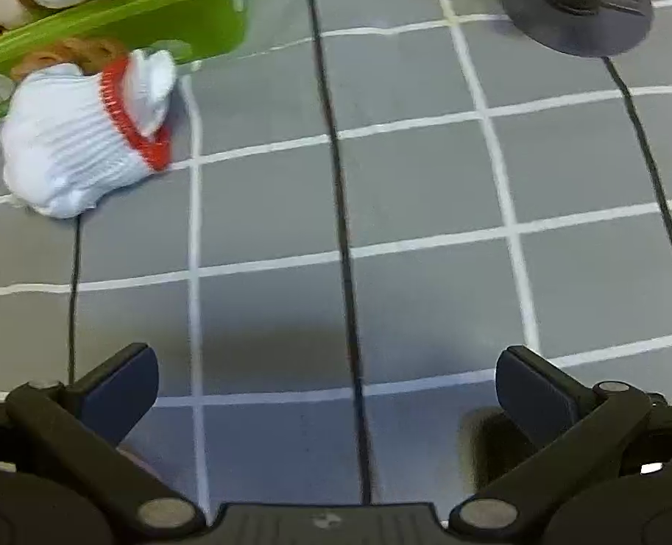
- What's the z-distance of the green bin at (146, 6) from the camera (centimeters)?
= 22.4
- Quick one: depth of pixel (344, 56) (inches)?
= 10.3
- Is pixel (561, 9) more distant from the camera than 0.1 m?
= yep
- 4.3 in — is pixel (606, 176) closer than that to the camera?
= nope
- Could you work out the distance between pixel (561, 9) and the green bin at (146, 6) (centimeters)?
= 21.0
